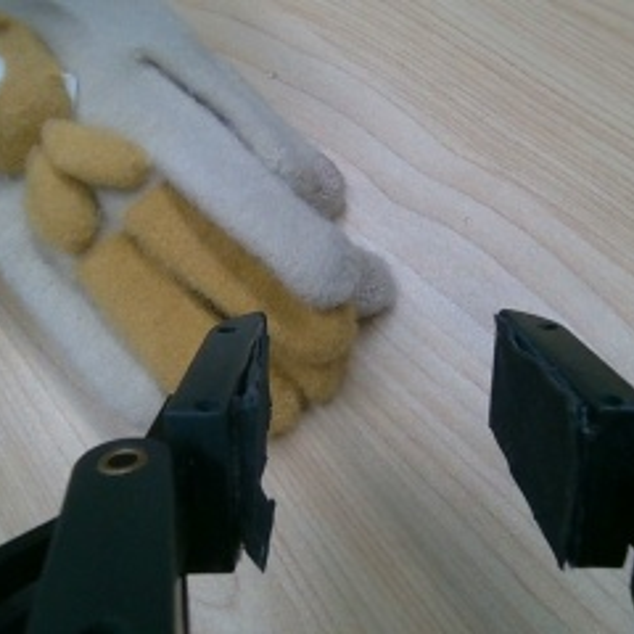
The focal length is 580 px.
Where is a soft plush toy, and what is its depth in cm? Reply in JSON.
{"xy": [162, 194], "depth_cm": 14.9}
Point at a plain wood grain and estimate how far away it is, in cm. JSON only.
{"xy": [614, 157], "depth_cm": 18.5}
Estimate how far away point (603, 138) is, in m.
0.19
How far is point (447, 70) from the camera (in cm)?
20.5
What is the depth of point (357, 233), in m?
0.18
